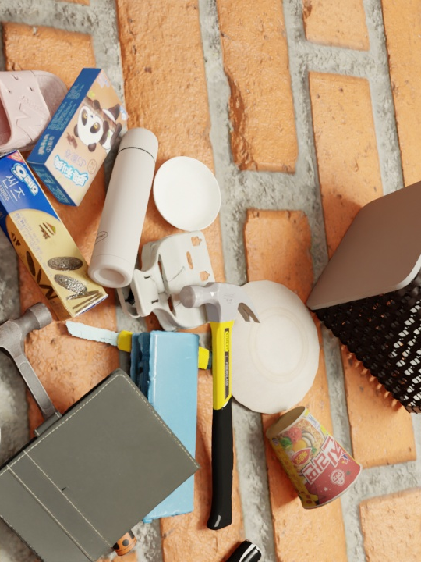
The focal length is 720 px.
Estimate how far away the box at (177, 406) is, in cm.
90.8
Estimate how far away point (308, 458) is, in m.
0.93
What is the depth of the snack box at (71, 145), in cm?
89.1
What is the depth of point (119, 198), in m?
0.87
